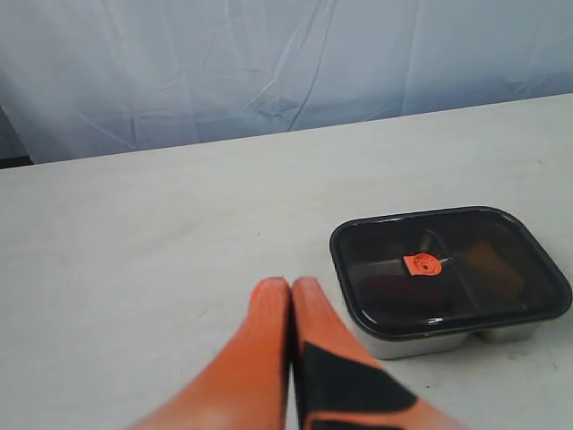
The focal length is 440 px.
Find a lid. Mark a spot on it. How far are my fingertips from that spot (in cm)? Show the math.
Where the fingertips would meet: at (291, 312), depth ≈ 12.0 cm
Lid: at (464, 269), depth ≈ 47.2 cm
Forward = object depth - fingertip depth = 47.2 - 12.0 = 35.2 cm
Right of the fingertips ≈ 18.9 cm
Down from the fingertips ≈ 4.7 cm
Total distance = sqrt(forward^2 + right^2 + down^2) = sqrt(35.2^2 + 18.9^2 + 4.7^2) = 40.2 cm
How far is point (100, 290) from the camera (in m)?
0.531
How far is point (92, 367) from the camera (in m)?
0.459
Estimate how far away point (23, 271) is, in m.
0.556
